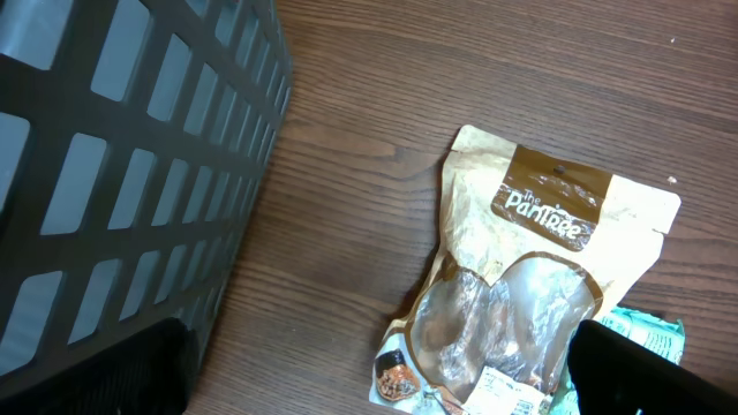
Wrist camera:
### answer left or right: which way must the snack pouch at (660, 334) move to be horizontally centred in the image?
left

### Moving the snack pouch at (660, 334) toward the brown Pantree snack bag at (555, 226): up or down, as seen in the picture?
up

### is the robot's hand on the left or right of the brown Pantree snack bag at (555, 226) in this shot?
left

